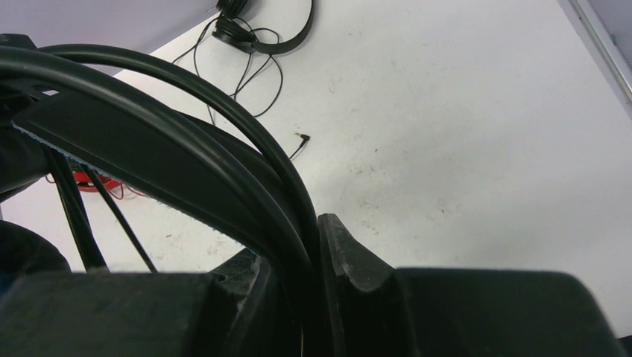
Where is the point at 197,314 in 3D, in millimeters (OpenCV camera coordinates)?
(-12, 14, 32)

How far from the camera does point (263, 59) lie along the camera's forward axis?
0.563m

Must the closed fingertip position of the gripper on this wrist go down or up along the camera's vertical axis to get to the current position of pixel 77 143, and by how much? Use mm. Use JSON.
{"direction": "up", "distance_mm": 26}

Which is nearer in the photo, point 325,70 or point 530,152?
point 530,152

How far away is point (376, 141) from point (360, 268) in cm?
43.2

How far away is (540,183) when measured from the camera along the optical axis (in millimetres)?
431

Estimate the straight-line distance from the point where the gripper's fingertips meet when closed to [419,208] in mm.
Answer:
359

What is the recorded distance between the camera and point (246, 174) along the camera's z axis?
0.082 metres

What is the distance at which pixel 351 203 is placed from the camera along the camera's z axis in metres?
0.498

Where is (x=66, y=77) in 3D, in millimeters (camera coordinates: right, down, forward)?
(-59, -24, 76)

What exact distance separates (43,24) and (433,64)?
2.009 feet

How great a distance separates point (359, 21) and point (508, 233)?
1.281 ft

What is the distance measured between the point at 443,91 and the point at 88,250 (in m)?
0.471

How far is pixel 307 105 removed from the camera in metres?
0.534

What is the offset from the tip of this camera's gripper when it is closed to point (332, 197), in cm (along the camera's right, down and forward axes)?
(3.2, 1.2, 35.8)

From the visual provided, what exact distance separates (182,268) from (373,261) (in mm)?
560

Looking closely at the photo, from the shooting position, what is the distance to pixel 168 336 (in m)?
0.029

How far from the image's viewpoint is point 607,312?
1.307ft

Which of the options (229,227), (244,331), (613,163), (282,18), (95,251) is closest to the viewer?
(244,331)

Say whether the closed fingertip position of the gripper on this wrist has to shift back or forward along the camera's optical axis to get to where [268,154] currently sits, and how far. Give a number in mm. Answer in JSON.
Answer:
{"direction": "back", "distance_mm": 46}

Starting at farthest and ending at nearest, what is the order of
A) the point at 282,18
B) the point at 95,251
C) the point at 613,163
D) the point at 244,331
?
the point at 282,18 > the point at 613,163 > the point at 95,251 > the point at 244,331

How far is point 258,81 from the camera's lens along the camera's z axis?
1.844ft

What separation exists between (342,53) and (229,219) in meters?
0.497

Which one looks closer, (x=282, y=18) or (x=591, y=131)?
(x=591, y=131)

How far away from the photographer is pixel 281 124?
0.543 meters

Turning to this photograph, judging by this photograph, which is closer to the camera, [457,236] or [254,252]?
[254,252]

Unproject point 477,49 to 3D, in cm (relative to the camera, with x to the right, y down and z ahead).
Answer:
(24.0, -18.8, 46.9)
